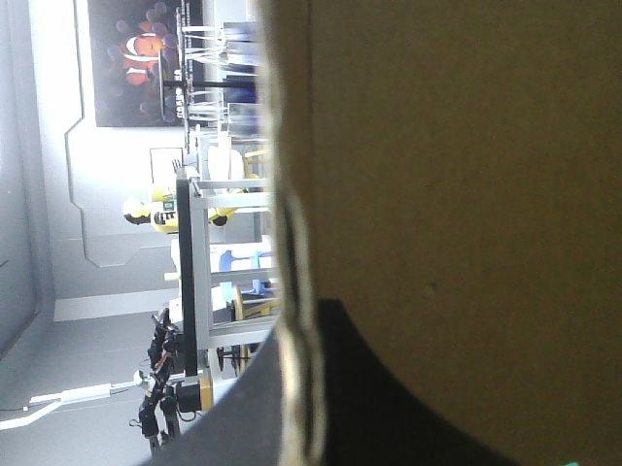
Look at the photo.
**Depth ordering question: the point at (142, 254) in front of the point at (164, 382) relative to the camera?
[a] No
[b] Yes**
a

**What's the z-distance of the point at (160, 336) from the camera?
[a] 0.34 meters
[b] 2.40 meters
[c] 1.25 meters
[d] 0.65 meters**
b

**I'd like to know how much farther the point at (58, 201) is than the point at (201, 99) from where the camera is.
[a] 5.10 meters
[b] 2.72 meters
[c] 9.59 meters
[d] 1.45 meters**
b

